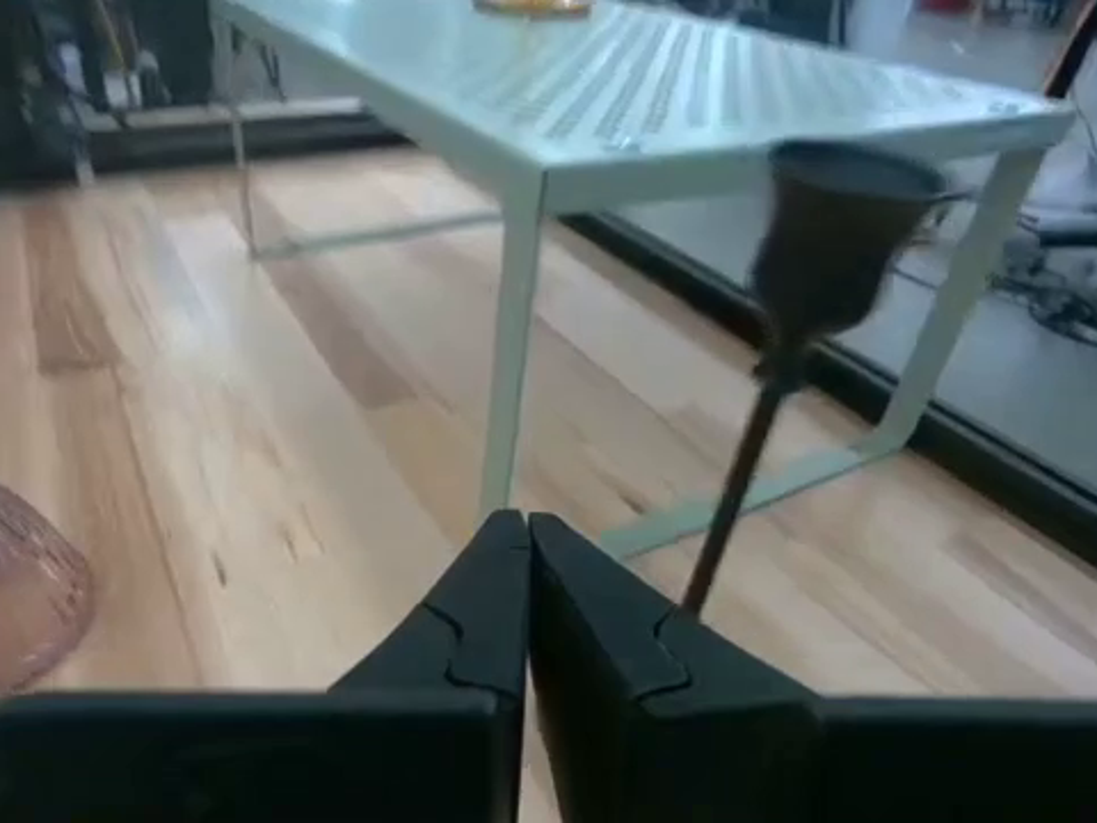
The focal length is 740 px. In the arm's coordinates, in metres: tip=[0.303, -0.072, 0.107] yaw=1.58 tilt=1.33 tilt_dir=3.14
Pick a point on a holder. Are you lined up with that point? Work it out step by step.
Holder: pixel (798, 298)
Spot straight below the gripper: below the image
Gap right in the image ≈ 0.054 m
Gap up in the image ≈ 0.050 m
Image right, in the arm's axes = (cos(yaw), sin(yaw)) = (cos(1.58), sin(1.58)) = (-0.009, 1.000)
Image up, in the arm's axes = (-sin(yaw), cos(yaw)) = (-1.000, -0.009)
Move = gap right × image right + gap up × image up = 0.054 × (-0.009, 1.000) + 0.050 × (-1.000, -0.009) = (-0.050, 0.054) m
New position = tip + move = (0.303, -0.072) + (-0.050, 0.054) = (0.253, -0.018) m
Distance to move = √((-0.050)² + 0.054²) = 0.074 m
Lined up (within 0.02 m)? 0.074 ≥ 0.02, so no
